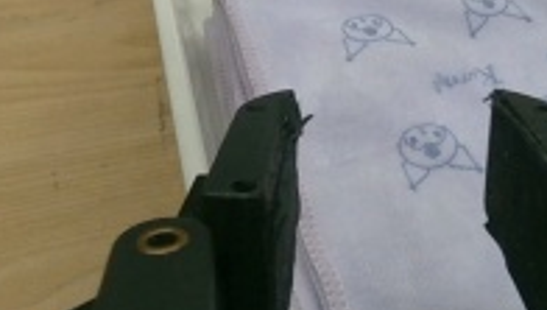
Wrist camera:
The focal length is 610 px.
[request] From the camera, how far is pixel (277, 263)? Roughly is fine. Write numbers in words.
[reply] eight centimetres
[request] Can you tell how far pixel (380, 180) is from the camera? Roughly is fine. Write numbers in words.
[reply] twenty centimetres
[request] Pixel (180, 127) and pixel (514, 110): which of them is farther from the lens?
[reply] pixel (180, 127)
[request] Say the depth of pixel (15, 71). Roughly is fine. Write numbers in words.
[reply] twenty-seven centimetres
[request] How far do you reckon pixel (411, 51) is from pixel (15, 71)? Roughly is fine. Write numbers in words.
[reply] seventeen centimetres
